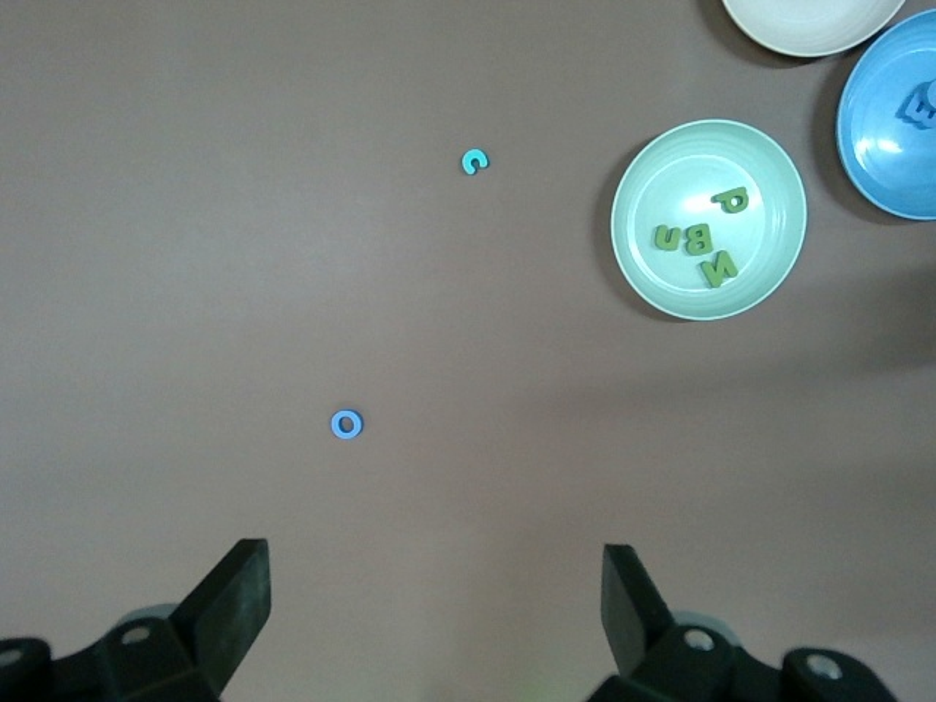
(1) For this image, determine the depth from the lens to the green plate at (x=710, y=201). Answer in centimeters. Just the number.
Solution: 58.3
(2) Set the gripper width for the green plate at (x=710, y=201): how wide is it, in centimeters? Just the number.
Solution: 19.6
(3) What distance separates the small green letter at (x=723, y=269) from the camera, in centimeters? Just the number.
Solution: 59.0
